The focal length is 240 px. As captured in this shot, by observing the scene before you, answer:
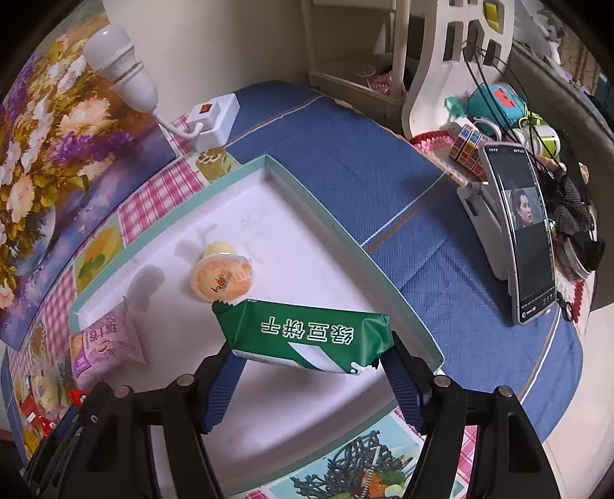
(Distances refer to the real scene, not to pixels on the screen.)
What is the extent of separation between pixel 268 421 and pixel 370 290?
0.404 ft

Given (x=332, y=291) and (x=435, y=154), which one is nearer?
(x=332, y=291)

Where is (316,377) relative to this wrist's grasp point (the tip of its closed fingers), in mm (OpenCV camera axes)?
(3, 39, 24)

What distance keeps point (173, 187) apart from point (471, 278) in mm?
337

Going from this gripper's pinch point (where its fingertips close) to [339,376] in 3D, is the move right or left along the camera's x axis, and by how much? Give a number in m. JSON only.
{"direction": "right", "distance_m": 0.019}

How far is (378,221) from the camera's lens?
200 millimetres

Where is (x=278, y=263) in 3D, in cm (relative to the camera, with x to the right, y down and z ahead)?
(-2.7, -0.5, 18.9)

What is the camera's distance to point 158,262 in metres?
0.200

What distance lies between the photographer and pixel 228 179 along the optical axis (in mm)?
202

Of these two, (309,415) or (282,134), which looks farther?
(282,134)

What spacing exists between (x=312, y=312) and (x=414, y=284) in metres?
0.113

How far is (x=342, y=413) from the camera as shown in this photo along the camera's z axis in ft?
0.465

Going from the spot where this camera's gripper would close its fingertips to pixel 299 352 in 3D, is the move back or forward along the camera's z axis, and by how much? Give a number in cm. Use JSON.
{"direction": "back", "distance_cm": 3.8}

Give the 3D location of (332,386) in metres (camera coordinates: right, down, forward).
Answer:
(0.015, 0.081, 0.150)

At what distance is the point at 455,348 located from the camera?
0.152 meters

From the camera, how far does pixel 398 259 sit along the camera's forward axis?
18.5 centimetres

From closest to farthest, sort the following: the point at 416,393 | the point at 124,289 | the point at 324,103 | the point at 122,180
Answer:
the point at 416,393 → the point at 124,289 → the point at 122,180 → the point at 324,103

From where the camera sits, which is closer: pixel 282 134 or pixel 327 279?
pixel 327 279

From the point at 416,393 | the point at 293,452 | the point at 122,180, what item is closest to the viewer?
the point at 416,393

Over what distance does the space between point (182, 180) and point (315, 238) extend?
0.192 meters

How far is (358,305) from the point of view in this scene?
0.171 metres

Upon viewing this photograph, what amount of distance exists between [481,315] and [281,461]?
0.642 ft

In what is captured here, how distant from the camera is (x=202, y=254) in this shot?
0.652 ft

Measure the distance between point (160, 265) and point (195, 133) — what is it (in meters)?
0.161

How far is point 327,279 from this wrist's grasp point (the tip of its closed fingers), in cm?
6.1

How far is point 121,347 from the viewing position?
0.461ft

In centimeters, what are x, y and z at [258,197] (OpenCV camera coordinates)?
(-5.2, -7.1, 21.9)
